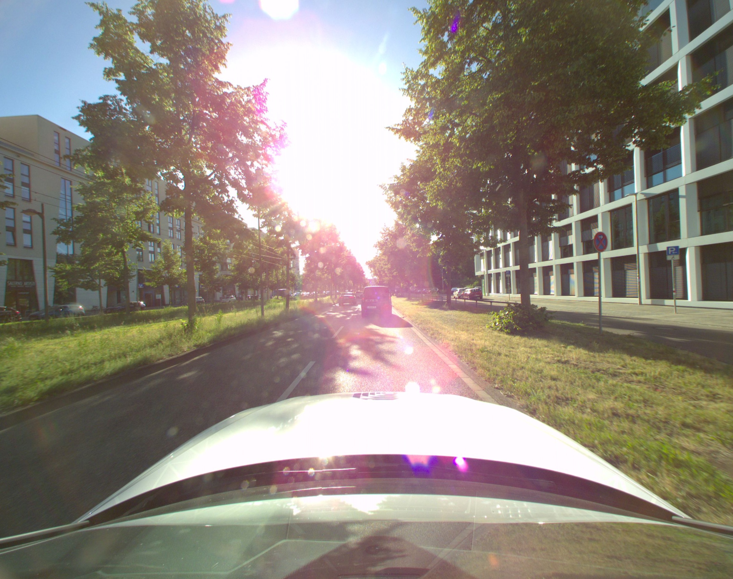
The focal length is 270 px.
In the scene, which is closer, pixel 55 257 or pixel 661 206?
pixel 661 206

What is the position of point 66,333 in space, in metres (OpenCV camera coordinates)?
(-12.90, 1.90, 11.58)

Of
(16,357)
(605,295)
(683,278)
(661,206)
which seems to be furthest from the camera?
(605,295)

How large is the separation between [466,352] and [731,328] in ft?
34.3

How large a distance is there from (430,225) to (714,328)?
1171 cm

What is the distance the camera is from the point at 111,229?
54.5 ft

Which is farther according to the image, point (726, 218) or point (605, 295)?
point (605, 295)

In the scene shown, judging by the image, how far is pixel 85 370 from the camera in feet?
15.1

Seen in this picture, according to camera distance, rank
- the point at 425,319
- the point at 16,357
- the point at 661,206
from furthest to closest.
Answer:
the point at 661,206, the point at 425,319, the point at 16,357

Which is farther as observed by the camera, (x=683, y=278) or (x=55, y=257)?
(x=55, y=257)

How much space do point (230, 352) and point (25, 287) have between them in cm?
4633

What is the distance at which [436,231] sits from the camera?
61.3 ft

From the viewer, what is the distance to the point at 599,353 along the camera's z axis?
5.69m

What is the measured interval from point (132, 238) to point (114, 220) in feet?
5.73

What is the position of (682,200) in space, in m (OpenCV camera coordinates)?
(17.22, -4.80, 15.19)

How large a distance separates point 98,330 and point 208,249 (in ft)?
63.6

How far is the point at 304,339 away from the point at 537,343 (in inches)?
257

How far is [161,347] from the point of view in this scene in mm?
6613

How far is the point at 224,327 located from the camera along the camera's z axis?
31.8 feet

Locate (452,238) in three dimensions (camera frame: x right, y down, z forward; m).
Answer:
(5.04, -3.01, 16.98)

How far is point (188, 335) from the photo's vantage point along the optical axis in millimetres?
7818

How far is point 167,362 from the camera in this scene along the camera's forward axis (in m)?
5.85

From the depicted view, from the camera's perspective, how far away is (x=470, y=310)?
16134 millimetres
